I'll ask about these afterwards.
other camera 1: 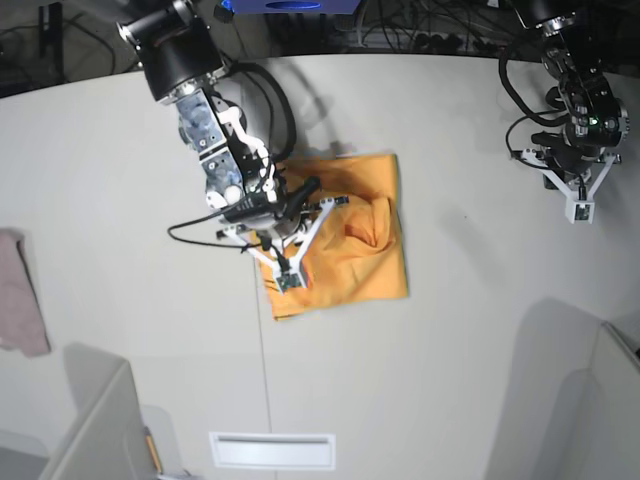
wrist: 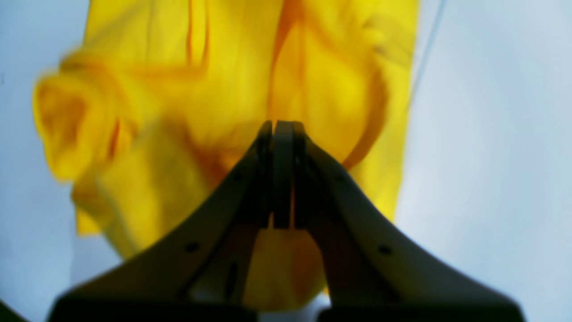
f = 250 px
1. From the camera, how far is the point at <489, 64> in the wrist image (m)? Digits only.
0.174
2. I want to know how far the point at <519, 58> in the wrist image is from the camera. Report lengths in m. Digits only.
0.174
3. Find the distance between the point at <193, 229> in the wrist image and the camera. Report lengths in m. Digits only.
0.062
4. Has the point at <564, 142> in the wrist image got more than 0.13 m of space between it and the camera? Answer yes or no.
yes
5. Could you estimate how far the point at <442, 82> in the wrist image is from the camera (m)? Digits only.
0.177
